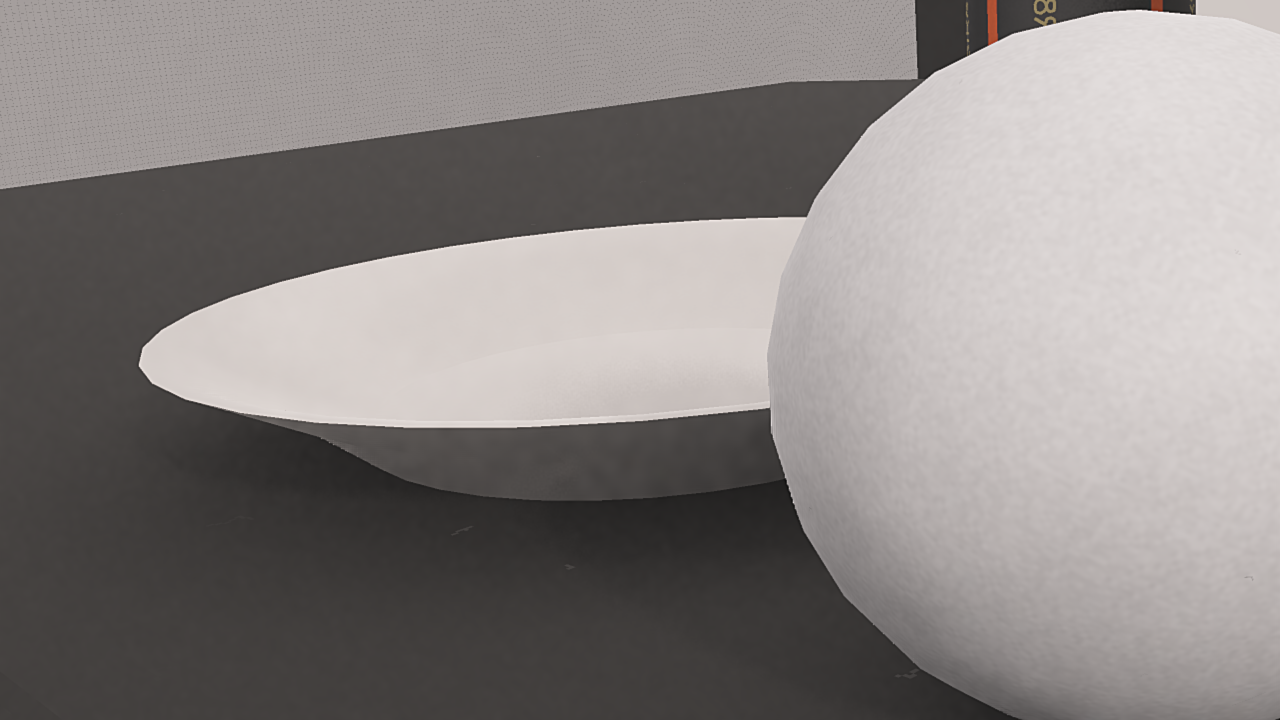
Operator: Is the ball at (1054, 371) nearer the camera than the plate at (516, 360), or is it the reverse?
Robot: ball
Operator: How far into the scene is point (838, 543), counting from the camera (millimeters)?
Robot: 135
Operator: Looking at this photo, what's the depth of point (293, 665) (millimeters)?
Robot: 178
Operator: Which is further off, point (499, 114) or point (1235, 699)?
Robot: point (499, 114)
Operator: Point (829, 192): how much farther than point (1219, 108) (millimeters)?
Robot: 21
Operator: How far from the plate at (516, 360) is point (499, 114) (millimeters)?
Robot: 3005
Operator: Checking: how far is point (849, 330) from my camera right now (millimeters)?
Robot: 128
